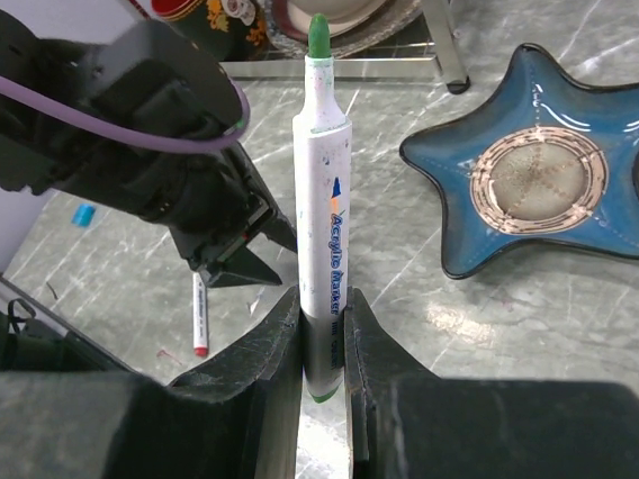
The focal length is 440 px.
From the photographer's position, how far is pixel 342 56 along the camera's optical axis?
1.612 ft

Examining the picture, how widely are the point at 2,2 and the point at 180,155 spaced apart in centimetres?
63.7

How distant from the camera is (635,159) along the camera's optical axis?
30.3 cm

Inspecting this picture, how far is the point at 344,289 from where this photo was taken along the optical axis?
119mm

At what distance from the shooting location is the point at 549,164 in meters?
0.359

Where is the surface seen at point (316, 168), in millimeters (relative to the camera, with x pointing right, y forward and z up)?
(-1, 95, 15)

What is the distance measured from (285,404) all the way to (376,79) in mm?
476

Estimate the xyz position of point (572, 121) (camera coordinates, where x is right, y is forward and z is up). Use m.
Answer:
(0.211, 0.359, 0.098)

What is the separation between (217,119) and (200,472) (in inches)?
8.70

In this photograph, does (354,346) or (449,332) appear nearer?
(354,346)

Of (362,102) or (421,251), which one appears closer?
(421,251)

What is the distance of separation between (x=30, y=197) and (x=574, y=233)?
2.649 ft

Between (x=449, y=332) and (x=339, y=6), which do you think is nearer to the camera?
(x=449, y=332)

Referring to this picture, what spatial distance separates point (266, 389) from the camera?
0.070 meters

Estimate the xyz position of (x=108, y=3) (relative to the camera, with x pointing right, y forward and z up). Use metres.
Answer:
(-0.368, 0.788, 0.412)

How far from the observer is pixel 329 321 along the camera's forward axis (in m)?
0.120

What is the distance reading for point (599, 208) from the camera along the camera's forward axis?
0.322 meters

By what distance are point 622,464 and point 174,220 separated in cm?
32.0

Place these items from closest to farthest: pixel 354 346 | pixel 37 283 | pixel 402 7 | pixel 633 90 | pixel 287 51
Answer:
pixel 354 346 < pixel 633 90 < pixel 402 7 < pixel 287 51 < pixel 37 283

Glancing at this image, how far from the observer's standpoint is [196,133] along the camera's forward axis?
253 millimetres

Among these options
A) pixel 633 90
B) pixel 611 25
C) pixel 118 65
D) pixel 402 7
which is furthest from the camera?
pixel 402 7

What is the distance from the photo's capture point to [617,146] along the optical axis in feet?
1.092

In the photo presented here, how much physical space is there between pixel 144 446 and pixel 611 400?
0.121ft
